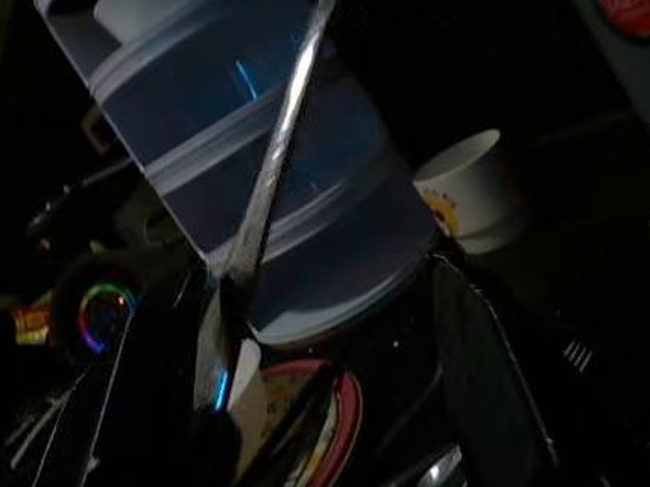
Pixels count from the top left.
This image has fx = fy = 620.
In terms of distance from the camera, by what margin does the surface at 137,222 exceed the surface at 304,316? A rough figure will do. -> 35 centimeters
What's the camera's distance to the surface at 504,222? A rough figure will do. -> 52 centimeters
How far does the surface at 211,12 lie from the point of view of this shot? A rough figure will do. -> 54 centimeters
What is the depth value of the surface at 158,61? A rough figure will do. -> 55 centimeters
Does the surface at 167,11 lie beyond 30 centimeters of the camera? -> yes
